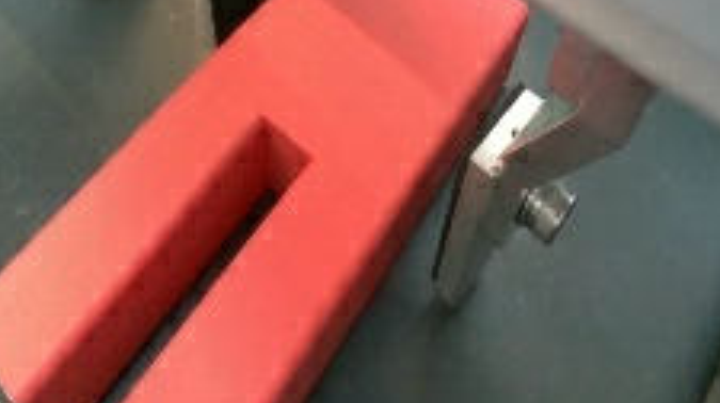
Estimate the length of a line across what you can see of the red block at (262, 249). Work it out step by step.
Real span ≈ 6.6 cm
Edge pixels: (116, 156), (356, 309)
Apparent span = √((356 - 116)² + (309 - 156)²) = 285 px
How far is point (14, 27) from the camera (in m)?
0.18
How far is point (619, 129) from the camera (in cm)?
8.6
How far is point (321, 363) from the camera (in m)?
0.12
